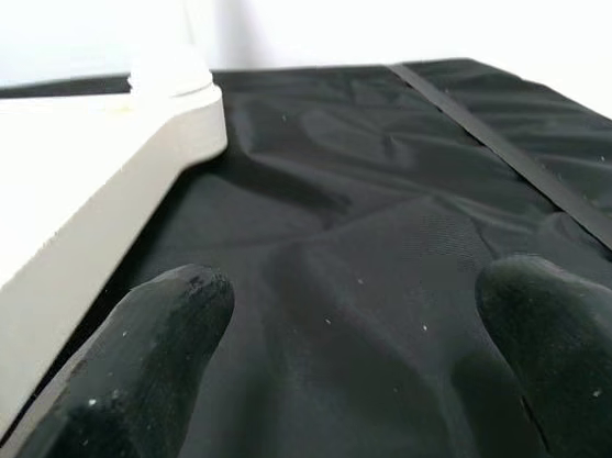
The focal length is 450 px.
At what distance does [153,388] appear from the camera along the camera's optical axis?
0.066 metres

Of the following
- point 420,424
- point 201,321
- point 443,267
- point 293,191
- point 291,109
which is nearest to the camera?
point 201,321

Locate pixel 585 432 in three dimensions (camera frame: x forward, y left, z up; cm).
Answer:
(6.5, -4.2, -3.0)

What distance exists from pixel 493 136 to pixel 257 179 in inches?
6.57

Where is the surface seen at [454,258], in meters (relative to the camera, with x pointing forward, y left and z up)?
(0.184, -0.062, -0.012)

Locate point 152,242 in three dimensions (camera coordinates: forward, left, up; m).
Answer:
(0.211, 0.073, -0.006)

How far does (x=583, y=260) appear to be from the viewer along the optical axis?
0.178 m

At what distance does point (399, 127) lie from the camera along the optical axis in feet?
1.065

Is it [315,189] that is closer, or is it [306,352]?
[306,352]

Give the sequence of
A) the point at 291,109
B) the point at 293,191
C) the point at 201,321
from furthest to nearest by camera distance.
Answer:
the point at 291,109, the point at 293,191, the point at 201,321

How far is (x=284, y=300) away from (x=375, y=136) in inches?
6.88

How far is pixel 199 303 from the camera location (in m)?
0.084

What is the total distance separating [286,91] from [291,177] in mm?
168

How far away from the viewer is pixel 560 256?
0.182 metres

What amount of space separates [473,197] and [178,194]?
0.526 feet

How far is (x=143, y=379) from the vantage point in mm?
64

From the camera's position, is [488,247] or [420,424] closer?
[420,424]

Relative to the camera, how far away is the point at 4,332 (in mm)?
122

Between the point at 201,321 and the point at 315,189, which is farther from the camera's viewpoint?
the point at 315,189

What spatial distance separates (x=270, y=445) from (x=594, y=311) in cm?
9.2

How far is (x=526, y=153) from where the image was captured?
0.278 metres

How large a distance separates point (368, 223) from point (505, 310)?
5.00 inches

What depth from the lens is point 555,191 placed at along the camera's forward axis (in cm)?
23.1
